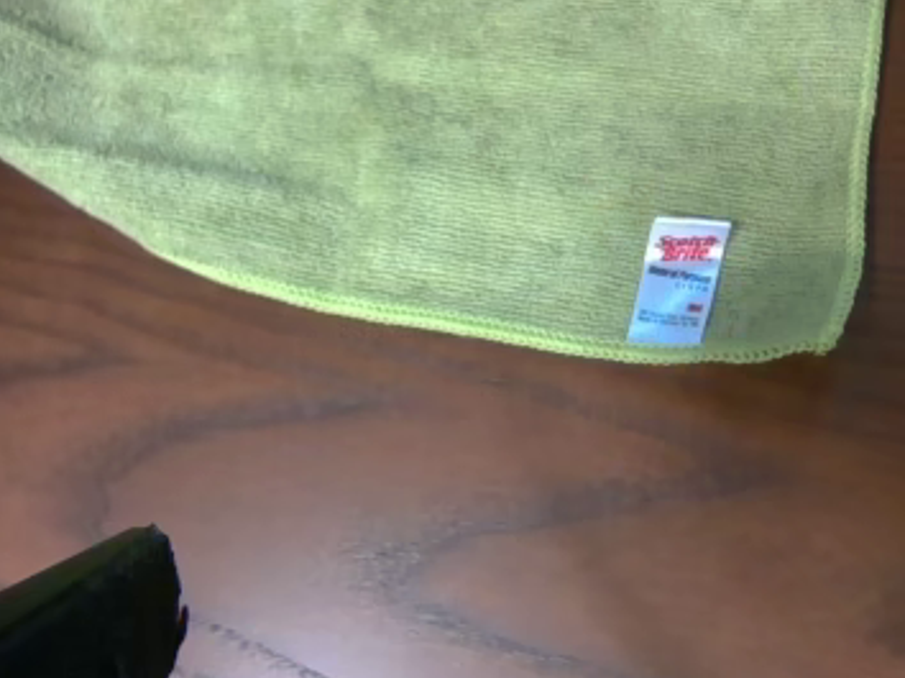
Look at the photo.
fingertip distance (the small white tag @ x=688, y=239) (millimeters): 147
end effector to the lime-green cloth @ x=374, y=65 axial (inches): 7.4
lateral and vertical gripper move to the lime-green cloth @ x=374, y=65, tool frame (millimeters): 63 to the left, 32 up
